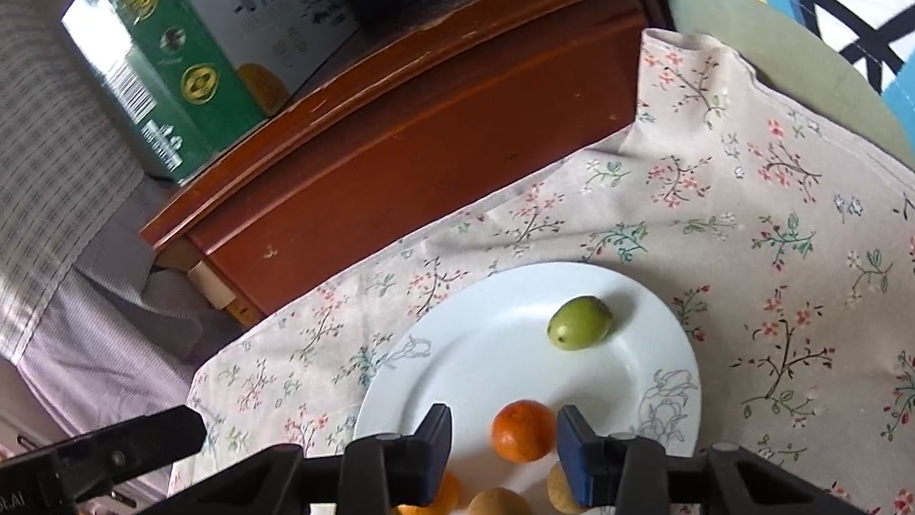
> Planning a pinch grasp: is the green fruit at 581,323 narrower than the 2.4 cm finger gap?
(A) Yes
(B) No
(B)
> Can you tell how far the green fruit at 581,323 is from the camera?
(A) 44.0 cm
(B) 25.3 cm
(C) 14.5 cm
(B)
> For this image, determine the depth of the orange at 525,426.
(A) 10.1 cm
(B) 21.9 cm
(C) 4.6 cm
(B)
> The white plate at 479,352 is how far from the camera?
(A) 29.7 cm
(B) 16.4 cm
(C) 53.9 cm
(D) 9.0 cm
(A)
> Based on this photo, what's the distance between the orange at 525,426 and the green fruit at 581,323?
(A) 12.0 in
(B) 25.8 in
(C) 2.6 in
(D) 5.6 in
(C)
